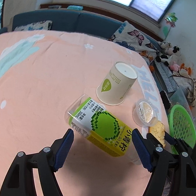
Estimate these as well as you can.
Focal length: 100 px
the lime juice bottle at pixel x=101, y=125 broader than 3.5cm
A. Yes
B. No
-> A
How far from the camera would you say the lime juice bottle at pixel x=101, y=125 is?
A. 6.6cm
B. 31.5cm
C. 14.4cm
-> C
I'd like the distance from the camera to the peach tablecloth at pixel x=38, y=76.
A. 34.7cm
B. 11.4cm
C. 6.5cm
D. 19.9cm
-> D
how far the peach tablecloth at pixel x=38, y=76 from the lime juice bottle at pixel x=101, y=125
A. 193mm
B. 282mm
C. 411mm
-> A
